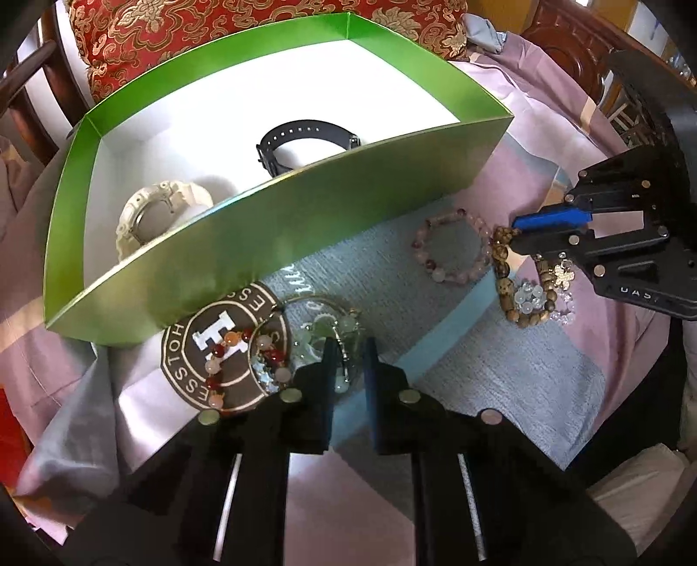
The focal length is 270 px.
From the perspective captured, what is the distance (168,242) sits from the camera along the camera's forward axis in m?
0.078

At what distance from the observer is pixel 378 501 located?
0.333 ft

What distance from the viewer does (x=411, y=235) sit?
160 millimetres

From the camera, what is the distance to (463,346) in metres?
0.135

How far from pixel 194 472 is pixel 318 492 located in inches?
3.52

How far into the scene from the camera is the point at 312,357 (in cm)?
13.2

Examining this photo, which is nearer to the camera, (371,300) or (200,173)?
(371,300)

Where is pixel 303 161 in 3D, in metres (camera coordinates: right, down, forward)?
(-0.031, -0.082, 0.175)

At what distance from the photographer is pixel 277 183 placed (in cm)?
8.5

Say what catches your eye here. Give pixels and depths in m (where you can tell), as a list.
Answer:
- green box [278, 244]: 0.123 m
- brown round printed crest [204, 348]: 0.129 m
- cream plastic wristwatch [160, 216]: 0.137 m
- black strap wristwatch [304, 146]: 0.180 m
- pale green glassy bangle [322, 335]

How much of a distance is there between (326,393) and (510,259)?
0.147 meters

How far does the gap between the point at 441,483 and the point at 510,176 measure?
8.74 inches

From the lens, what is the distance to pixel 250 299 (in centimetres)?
14.1

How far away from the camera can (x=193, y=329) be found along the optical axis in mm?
132

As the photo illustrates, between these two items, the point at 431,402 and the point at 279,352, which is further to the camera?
the point at 279,352

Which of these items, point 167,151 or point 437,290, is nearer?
point 437,290

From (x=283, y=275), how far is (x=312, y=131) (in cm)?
11.2

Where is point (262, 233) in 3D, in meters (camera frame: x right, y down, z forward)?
(-0.036, -0.019, 0.108)
